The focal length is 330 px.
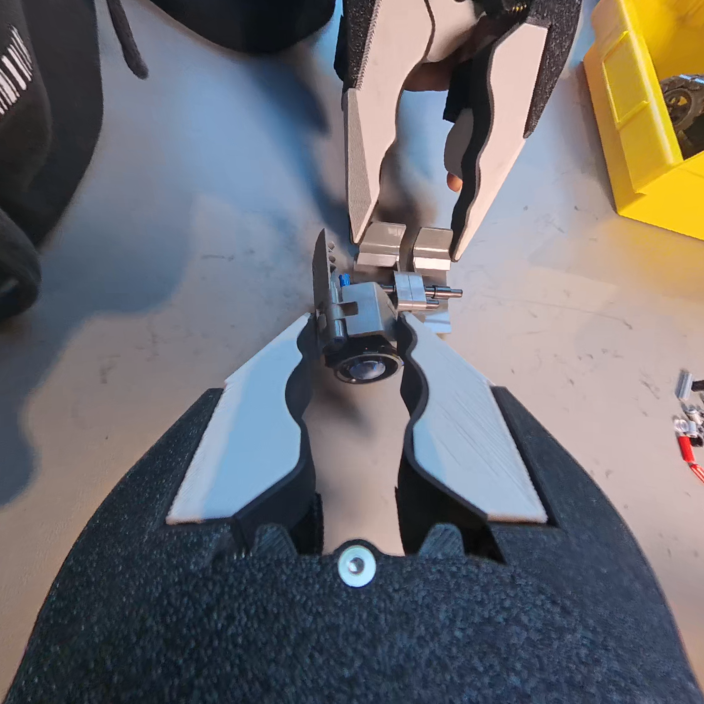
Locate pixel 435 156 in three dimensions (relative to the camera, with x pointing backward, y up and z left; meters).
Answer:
(-0.231, 0.137, -0.059)

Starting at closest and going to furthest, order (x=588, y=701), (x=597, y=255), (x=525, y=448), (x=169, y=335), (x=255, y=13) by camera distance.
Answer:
(x=588, y=701), (x=525, y=448), (x=169, y=335), (x=255, y=13), (x=597, y=255)

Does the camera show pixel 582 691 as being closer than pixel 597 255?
Yes

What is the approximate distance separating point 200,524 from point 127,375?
109mm

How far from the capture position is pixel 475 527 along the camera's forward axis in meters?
0.063

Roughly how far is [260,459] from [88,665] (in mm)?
36

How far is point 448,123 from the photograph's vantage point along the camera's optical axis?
0.804ft

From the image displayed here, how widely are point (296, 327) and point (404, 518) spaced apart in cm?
10.3

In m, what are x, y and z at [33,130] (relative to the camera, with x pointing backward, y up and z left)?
(-0.101, 0.066, 0.094)

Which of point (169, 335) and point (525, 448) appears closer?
point (525, 448)

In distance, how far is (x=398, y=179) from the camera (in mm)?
217

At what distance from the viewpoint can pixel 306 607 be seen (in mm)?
47

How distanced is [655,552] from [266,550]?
9.54 inches

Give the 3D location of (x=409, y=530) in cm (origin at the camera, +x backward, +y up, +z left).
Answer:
(-15.5, -8.2, -2.7)

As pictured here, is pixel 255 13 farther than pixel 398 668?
Yes

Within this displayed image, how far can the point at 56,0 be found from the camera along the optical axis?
12.8cm

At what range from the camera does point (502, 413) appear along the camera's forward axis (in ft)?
0.275

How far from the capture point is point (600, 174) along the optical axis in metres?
0.277

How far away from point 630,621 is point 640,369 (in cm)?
23.9

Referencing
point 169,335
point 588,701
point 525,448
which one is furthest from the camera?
point 169,335

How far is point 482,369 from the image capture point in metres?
0.192

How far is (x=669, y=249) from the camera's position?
10.79 inches

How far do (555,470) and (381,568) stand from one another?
4.3 cm
